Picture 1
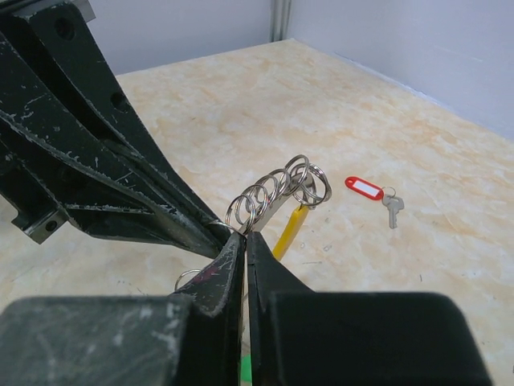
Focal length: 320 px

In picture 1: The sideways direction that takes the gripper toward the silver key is right.
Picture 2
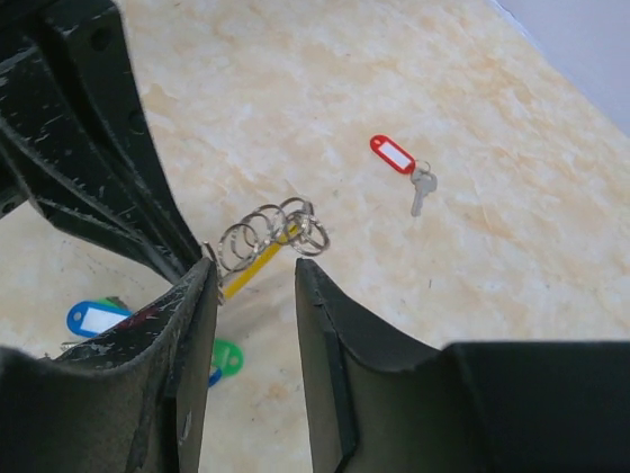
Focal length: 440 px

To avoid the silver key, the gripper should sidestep left.
